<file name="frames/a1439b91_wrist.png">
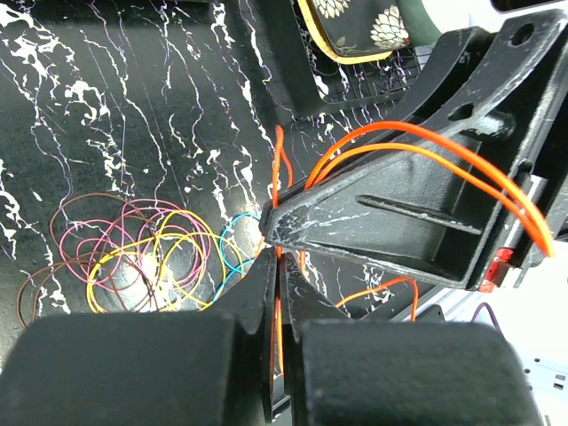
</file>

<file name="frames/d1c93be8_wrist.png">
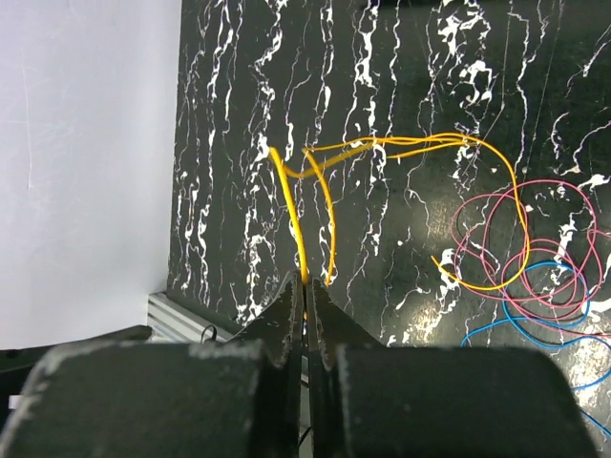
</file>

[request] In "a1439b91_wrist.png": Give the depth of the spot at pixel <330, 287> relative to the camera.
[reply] 49.2cm, roughly.
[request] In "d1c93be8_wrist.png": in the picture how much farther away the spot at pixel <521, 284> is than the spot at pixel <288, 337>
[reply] The spot at pixel <521, 284> sits 27.5cm further back.
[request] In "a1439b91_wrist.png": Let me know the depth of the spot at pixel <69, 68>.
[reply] Looks like 34.7cm.
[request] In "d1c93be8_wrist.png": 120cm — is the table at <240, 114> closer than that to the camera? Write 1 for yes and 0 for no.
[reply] 1
